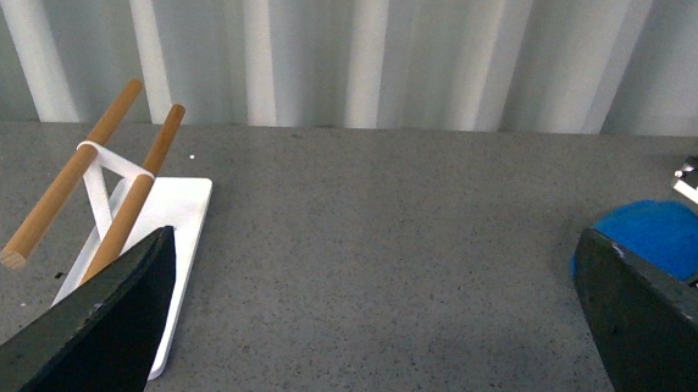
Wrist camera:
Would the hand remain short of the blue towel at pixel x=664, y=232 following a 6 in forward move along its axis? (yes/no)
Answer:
Yes.
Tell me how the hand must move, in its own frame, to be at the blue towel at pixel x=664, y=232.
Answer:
Right 269 mm, down 190 mm, forward 229 mm.
